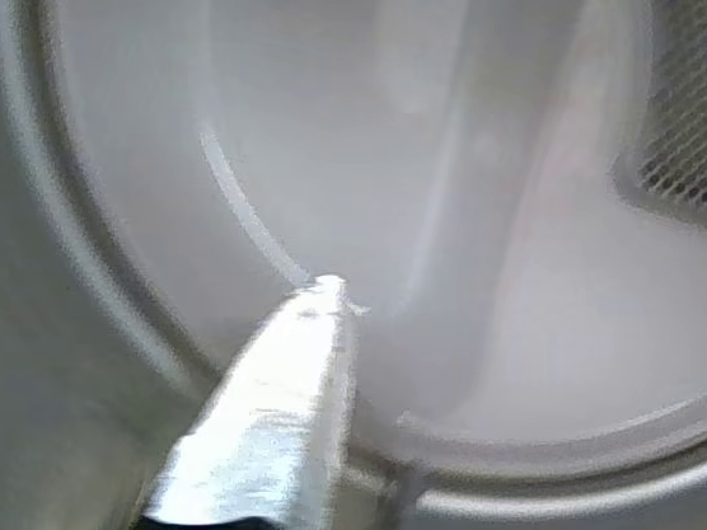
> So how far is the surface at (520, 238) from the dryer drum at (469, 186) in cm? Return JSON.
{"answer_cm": 5.1}
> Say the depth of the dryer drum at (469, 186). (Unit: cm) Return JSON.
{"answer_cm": 57.6}
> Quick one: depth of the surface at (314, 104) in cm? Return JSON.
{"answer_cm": 57.4}
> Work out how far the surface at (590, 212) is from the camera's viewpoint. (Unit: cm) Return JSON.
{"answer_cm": 56.2}
